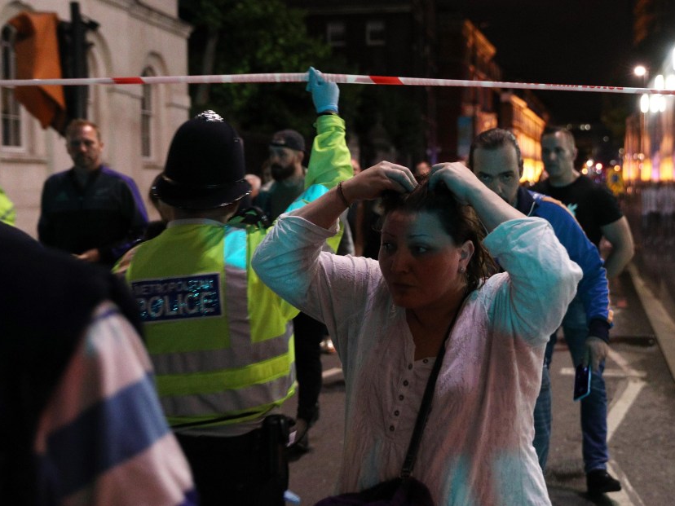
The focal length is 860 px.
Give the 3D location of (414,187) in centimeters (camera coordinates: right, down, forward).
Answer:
(21, -18, 230)

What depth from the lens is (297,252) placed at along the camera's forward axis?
243 cm

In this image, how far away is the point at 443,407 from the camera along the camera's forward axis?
7.16ft

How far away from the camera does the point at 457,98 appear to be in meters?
75.4

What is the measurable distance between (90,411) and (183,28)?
24.1 metres

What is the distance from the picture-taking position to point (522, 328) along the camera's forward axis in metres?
2.18

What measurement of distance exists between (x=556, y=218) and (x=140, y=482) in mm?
3750

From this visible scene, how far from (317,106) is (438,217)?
102 cm

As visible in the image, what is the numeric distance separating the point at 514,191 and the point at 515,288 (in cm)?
216

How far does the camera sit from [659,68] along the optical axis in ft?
47.7

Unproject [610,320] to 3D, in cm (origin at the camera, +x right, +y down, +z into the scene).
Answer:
(149, 37, 475)

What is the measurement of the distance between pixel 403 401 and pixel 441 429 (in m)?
0.12

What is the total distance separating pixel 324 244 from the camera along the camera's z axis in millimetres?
2767

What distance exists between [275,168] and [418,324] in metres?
4.79

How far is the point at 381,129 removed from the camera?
147 feet

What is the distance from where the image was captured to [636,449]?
6364 mm

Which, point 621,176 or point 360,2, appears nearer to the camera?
point 621,176

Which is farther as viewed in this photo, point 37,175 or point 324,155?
point 37,175

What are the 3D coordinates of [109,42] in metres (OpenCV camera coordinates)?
(-5.18, -4.78, 19.43)

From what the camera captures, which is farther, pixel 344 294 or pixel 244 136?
pixel 244 136

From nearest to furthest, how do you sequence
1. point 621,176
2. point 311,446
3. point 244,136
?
point 311,446, point 244,136, point 621,176

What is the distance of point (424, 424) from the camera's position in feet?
7.14

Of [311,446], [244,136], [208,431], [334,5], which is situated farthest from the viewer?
[334,5]
